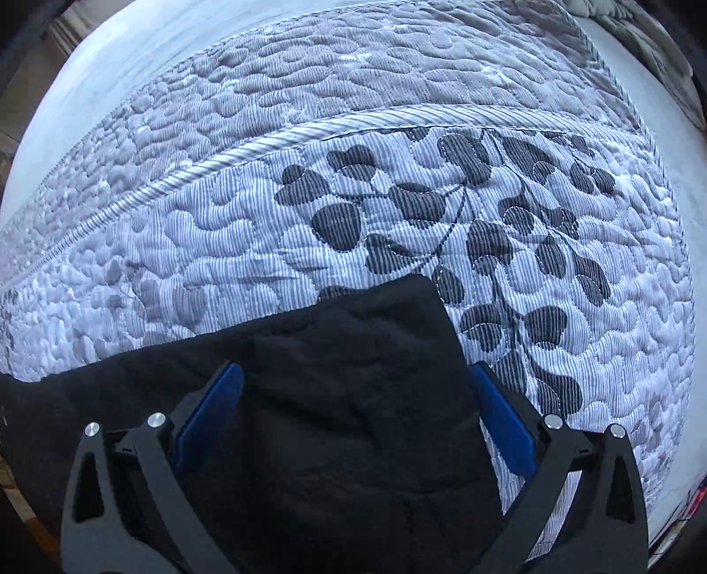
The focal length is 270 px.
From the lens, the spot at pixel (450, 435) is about 9 cm away.
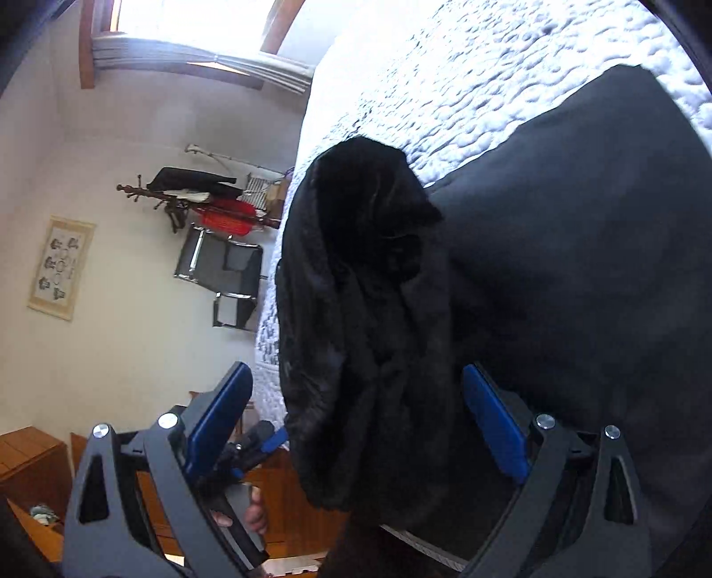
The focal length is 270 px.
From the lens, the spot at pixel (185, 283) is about 208 cm away.
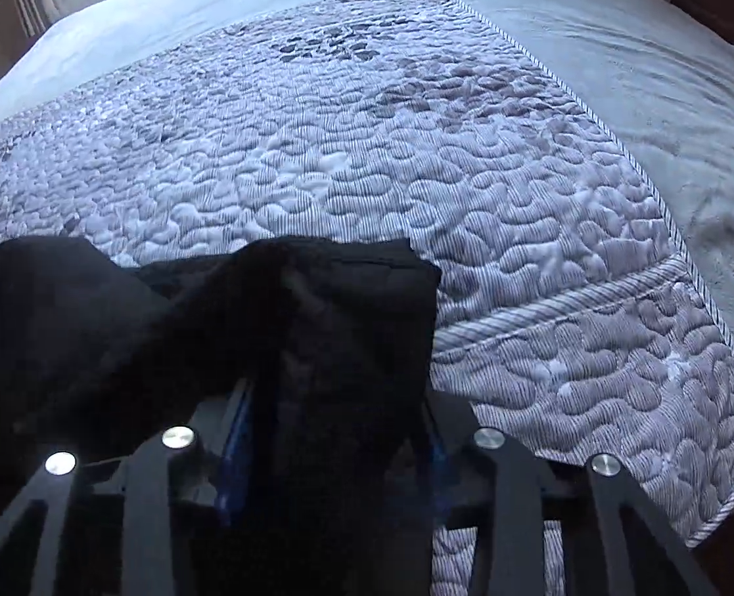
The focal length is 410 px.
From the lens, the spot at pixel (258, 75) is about 40 cm away.
